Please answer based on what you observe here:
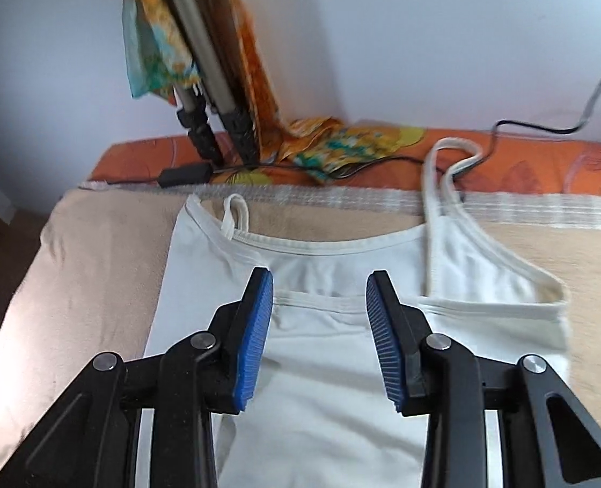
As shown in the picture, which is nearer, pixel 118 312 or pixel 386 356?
pixel 386 356

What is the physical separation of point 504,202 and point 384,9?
18.3cm

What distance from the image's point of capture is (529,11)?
15.6cm

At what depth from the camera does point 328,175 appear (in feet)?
0.93

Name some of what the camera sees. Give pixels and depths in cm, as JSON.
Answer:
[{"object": "orange patterned sheet", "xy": [556, 170], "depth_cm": 23.0}]

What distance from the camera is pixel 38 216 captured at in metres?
1.02

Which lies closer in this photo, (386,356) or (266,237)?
(386,356)

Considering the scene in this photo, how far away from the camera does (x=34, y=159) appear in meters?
0.61

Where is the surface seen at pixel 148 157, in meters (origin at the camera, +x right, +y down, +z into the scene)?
(-0.206, -0.110, 0.401)

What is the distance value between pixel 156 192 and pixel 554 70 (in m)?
0.43

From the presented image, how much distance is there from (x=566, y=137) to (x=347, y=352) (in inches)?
11.68

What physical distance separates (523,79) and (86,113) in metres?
0.57

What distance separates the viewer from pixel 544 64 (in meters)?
0.19

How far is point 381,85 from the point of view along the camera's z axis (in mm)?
268

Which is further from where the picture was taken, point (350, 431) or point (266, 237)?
point (266, 237)

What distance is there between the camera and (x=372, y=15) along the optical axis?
20.9 centimetres

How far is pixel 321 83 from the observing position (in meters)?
0.28

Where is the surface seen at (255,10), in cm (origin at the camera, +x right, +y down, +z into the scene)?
(-4.1, -19.4, 22.5)
